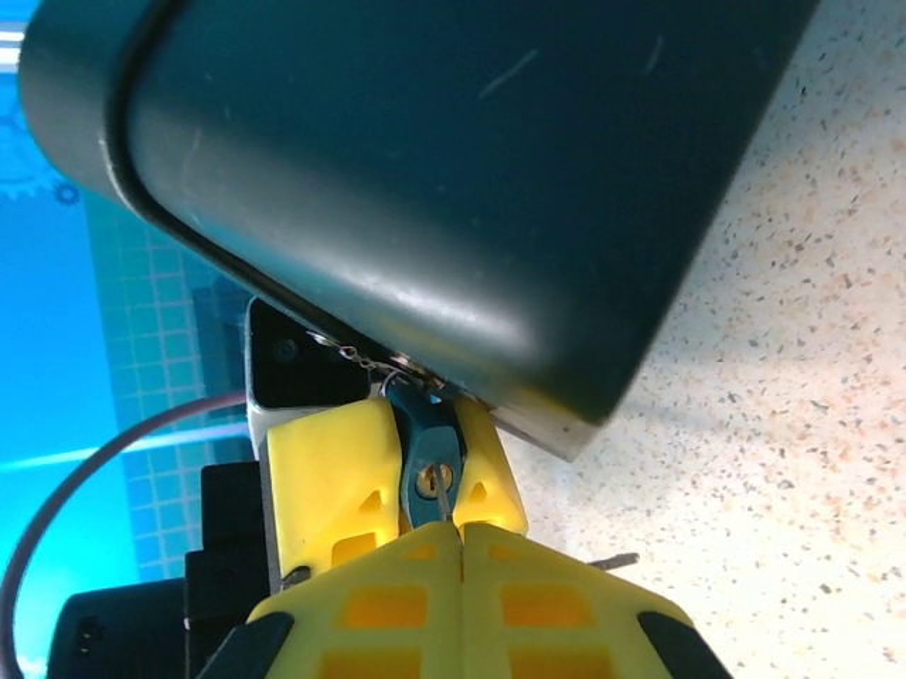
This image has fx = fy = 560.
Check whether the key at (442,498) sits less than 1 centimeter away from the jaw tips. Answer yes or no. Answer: no
